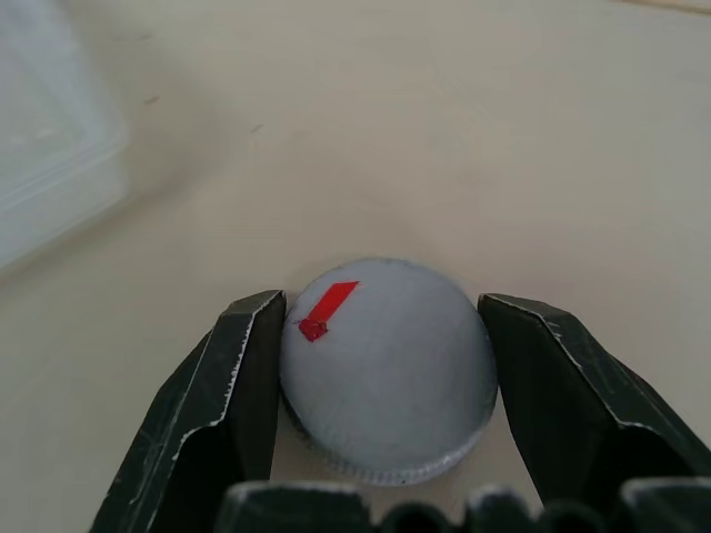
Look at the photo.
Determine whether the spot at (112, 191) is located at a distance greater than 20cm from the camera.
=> No.
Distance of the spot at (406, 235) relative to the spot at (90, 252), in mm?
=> I'd say 85mm.
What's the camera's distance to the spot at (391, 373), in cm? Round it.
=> The camera is 9cm from the spot at (391, 373).
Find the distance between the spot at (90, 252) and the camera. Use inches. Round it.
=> Maybe 5in.
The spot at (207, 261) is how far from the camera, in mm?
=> Somewhere near 116mm.
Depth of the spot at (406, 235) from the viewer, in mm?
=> Somewhere near 123mm.
